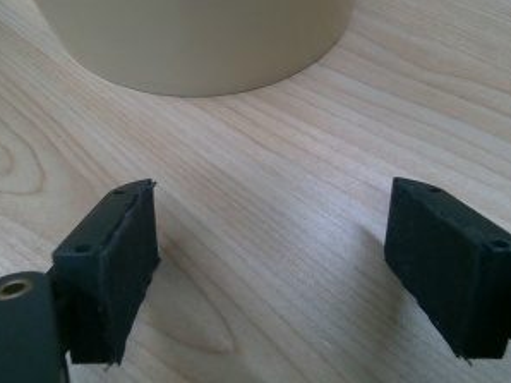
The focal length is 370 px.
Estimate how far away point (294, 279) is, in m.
0.10
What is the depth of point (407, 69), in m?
0.14
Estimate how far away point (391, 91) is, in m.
0.14
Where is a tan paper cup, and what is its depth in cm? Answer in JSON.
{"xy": [177, 33], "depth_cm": 11.1}
